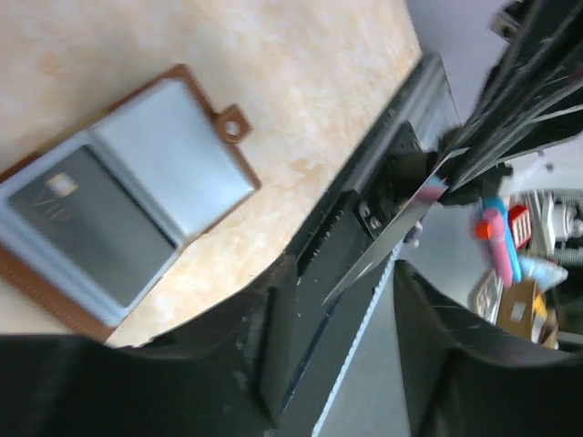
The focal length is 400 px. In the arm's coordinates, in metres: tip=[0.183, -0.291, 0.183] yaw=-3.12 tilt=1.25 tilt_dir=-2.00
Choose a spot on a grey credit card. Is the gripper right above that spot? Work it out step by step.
Grey credit card: at (76, 205)
Where the gripper would land: (137, 272)
Error right in the picture ≈ -0.038 m
Error up in the picture ≈ 0.037 m
Picture right, in the arm's axes = (cos(yaw), sin(yaw)) = (cos(-3.12), sin(-3.12)) = (-1.000, -0.022)
Picture up, in the arm's axes = (-sin(yaw), cos(yaw)) = (0.022, -1.000)
Move = error right × picture right + error up × picture up = -0.038 × (-1.000, -0.022) + 0.037 × (0.022, -1.000) = (0.039, -0.036) m
New position = tip + move = (0.183, -0.291) + (0.039, -0.036) = (0.222, -0.327) m
Distance to move = √(0.039² + (-0.036)²) = 0.053 m
Lined up (within 0.02 m)? 0.053 ≥ 0.02, so no
